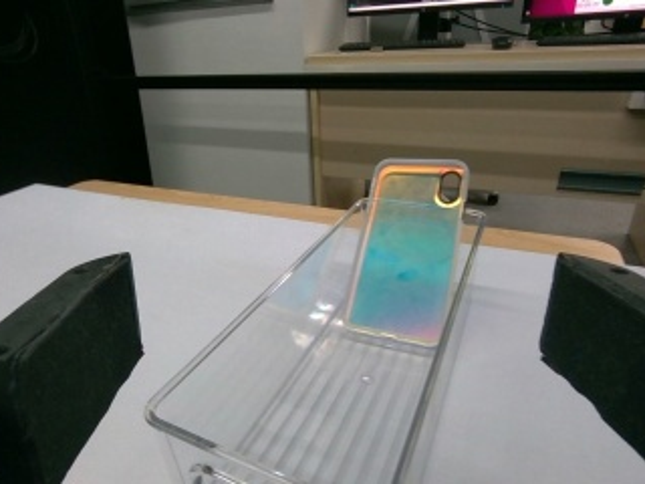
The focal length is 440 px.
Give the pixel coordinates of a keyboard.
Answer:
[398,45]

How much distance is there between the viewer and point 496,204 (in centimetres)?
220.7

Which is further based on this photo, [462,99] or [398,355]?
[462,99]

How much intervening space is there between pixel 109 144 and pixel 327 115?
0.807 metres

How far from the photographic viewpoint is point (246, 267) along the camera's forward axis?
0.417 meters

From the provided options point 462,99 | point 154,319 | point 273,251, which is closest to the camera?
point 154,319

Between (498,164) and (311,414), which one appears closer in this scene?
(311,414)

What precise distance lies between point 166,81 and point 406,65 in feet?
2.459

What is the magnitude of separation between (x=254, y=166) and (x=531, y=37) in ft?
3.648

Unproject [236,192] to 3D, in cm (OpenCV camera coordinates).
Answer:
(-35.8, -20.5, 180.8)

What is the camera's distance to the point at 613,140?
1.265 m

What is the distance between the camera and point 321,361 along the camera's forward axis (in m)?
0.293

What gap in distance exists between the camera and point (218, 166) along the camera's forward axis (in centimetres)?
178.5

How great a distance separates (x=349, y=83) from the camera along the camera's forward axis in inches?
45.57

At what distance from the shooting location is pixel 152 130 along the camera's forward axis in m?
1.841

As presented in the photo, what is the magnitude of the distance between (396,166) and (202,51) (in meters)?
1.471

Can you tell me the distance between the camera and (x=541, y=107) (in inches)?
51.17

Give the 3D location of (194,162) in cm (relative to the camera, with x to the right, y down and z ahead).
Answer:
(-54.2, -33.6, 182.3)
